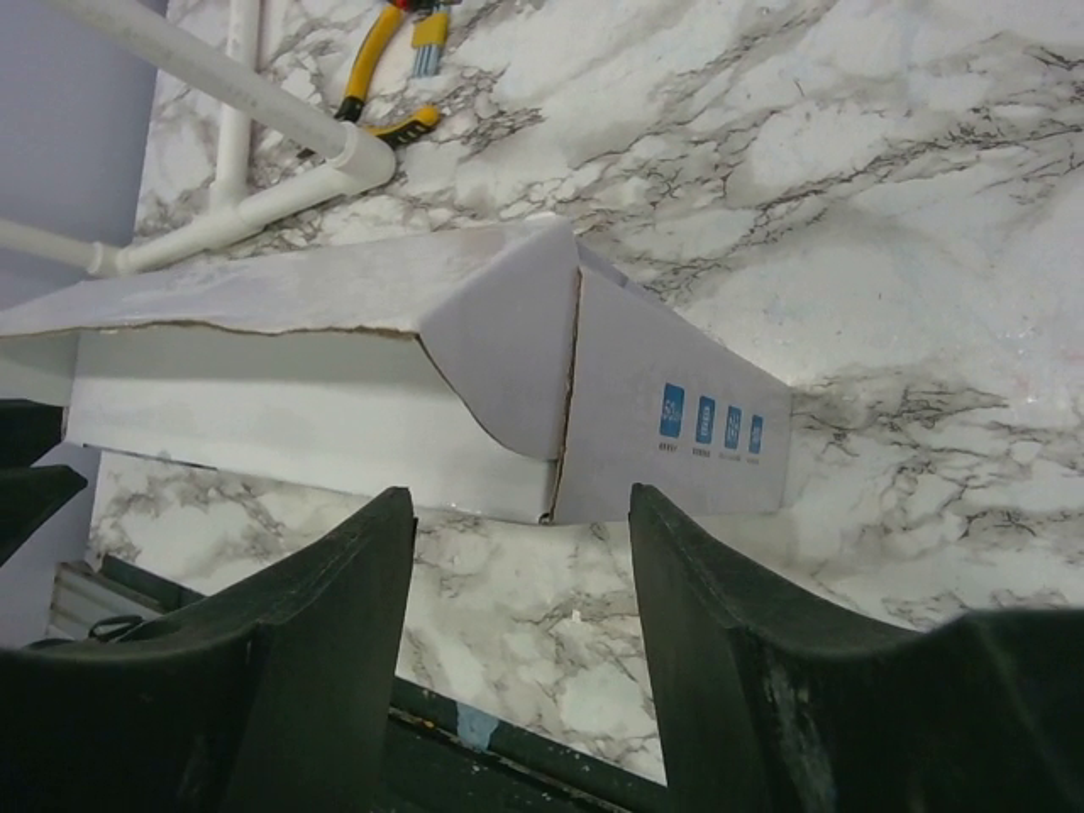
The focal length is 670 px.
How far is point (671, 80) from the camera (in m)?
0.380
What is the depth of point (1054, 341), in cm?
26.9
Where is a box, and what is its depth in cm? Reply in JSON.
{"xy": [486, 368], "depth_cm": 12.4}
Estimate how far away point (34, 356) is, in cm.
29.2
